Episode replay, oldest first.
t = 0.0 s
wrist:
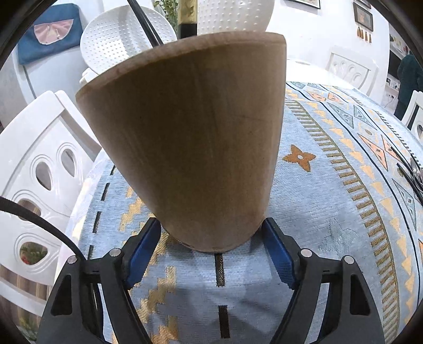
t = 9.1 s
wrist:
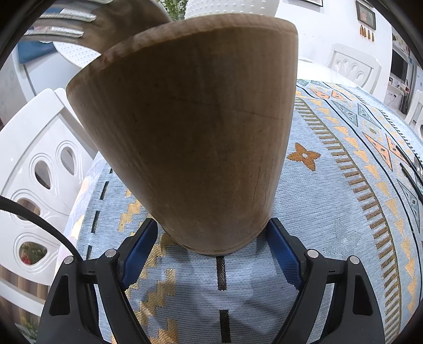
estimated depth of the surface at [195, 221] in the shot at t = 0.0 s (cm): 7.4
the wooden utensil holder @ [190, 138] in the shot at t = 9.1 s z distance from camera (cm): 3.8
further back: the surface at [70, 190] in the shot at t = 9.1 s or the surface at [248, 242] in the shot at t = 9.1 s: surface at [70, 190] in the shot at t = 9.1 s
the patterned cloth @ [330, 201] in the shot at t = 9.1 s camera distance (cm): 12.0
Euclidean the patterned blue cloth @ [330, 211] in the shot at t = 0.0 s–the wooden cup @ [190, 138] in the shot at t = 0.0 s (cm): 14.4
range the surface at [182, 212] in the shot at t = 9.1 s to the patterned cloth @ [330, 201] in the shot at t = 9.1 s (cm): 13.4
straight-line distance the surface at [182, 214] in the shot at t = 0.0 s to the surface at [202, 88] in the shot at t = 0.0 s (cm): 5.3
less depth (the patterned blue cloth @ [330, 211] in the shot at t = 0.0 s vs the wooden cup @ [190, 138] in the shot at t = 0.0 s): wooden cup
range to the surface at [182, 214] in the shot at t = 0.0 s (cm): 7.1
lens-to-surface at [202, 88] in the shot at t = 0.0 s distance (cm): 3.2
